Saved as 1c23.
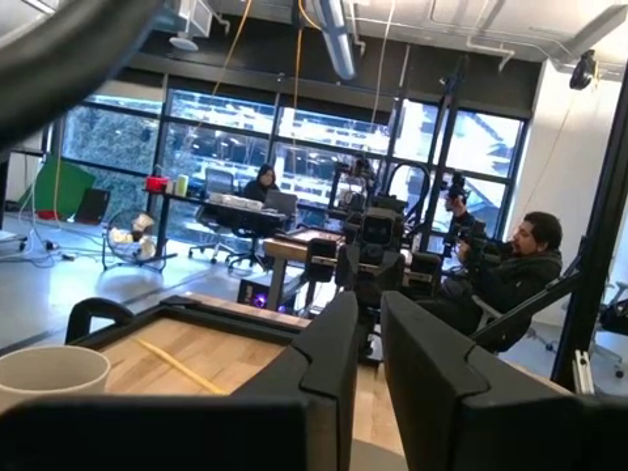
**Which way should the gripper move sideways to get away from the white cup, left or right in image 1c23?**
right

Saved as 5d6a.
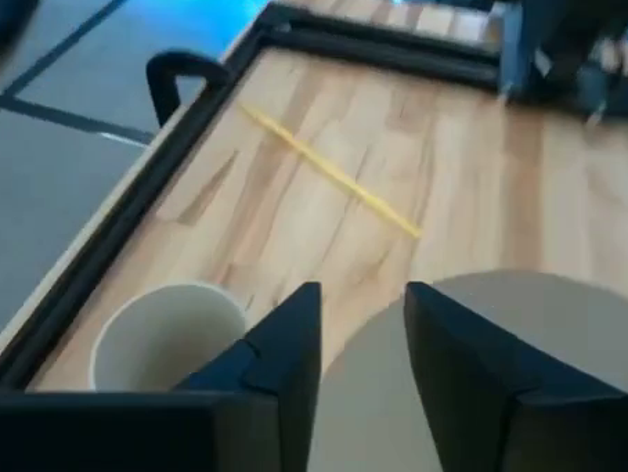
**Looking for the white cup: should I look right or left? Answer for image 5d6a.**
left

